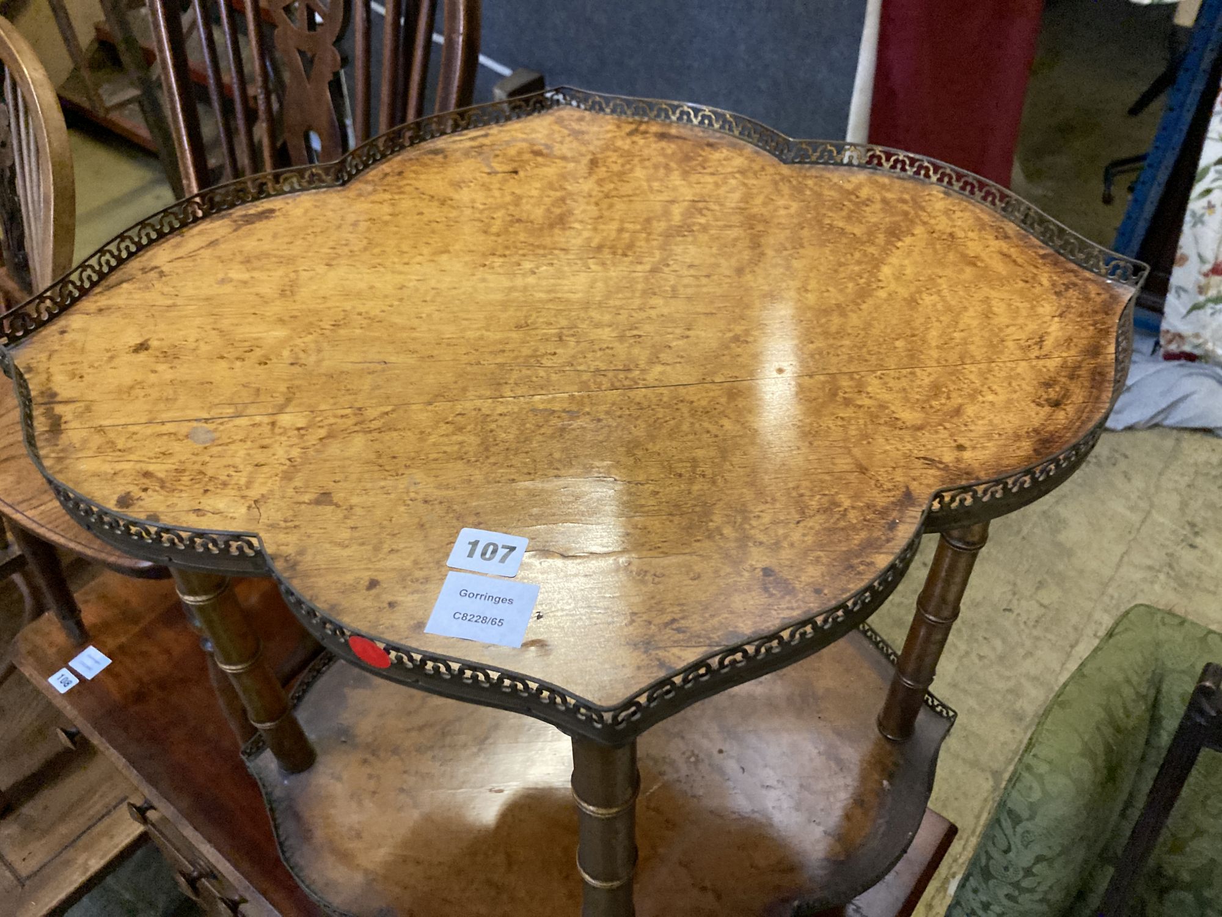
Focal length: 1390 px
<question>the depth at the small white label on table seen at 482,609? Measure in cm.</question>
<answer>~67.9 centimetres</answer>
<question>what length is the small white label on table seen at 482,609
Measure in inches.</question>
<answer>~1.9 inches</answer>
